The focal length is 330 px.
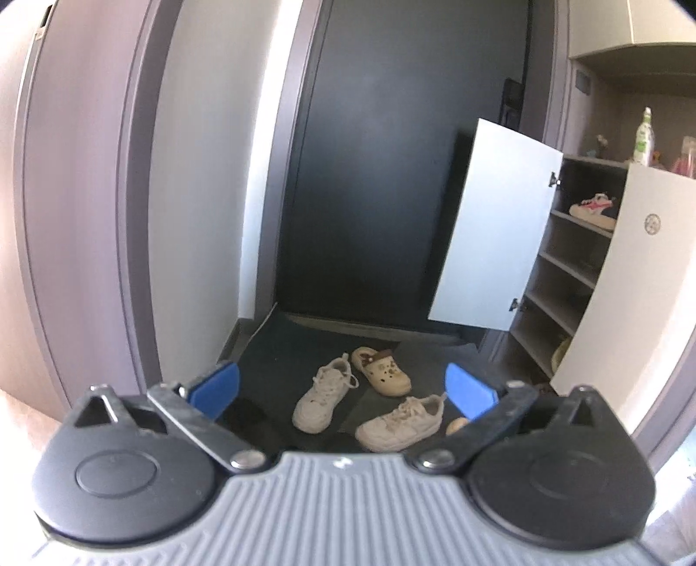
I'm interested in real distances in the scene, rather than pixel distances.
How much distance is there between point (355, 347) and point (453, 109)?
1045 millimetres

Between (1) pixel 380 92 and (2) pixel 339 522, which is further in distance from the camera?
(1) pixel 380 92

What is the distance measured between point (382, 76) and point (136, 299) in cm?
116.0

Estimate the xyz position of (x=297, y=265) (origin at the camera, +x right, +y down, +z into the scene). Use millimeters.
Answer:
(-209, -93, 1317)

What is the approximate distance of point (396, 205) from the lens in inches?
49.24

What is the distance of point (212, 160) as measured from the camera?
61.9 centimetres

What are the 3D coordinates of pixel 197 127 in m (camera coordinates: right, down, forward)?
(-0.276, -0.294, 0.490)

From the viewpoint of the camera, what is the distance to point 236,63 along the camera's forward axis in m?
0.566

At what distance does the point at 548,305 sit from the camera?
3.492 feet

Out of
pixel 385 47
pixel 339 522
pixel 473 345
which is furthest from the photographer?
pixel 473 345

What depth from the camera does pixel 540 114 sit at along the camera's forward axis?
38.74 inches

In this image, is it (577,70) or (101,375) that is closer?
(101,375)

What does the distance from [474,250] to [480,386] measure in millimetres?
1107

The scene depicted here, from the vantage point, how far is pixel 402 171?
1202 mm

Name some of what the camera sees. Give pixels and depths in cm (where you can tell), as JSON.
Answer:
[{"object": "dark door", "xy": [392, 174], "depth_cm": 120.6}, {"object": "bottle", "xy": [644, 137]}, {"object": "cream clog", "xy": [381, 370], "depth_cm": 103.7}, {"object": "white sneaker", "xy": [324, 403], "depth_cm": 84.5}, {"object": "pink-and-white shoe", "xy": [594, 211], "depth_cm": 81.4}, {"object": "round emblem", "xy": [653, 224]}]

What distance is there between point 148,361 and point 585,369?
3.622 feet

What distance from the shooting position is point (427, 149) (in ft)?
3.851

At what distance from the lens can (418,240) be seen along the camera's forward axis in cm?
130.9
